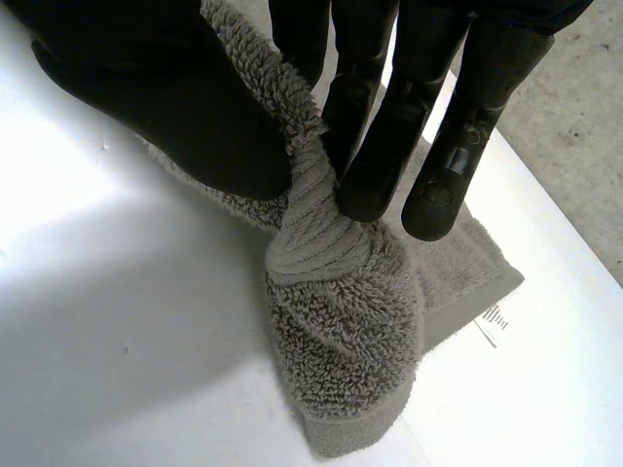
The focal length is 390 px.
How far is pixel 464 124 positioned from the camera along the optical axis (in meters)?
0.114

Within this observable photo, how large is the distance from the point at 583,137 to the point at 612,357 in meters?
0.330

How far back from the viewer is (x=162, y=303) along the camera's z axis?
0.466ft

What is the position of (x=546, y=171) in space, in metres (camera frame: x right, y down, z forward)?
(0.371, -0.091, 0.592)

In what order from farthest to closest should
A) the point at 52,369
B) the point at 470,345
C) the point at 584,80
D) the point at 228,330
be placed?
the point at 584,80
the point at 470,345
the point at 228,330
the point at 52,369

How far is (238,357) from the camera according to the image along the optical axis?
0.148 meters

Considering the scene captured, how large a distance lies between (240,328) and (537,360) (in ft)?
0.792

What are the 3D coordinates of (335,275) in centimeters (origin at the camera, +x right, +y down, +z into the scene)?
(0.9, 1.5, 12.9)

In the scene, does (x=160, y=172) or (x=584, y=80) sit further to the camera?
(x=584, y=80)

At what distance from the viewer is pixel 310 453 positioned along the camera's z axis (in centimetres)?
14.5

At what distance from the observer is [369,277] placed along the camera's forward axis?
13.0 centimetres

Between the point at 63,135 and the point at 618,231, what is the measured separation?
676 mm

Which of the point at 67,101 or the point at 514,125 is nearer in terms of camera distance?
the point at 67,101

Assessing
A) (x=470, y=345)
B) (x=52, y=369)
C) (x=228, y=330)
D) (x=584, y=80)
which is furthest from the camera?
(x=584, y=80)

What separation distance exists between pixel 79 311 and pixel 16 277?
2.1 centimetres

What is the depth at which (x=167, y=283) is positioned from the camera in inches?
5.76

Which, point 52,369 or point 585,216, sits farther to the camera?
point 585,216

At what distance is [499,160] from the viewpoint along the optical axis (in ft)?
1.728

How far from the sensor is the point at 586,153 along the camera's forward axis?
21.89 inches

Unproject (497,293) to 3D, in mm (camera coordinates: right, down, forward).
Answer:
(145, 48, 291)

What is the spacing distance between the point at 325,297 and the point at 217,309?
0.155 ft

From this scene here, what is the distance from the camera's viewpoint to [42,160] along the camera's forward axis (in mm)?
142

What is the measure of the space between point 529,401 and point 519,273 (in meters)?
0.113
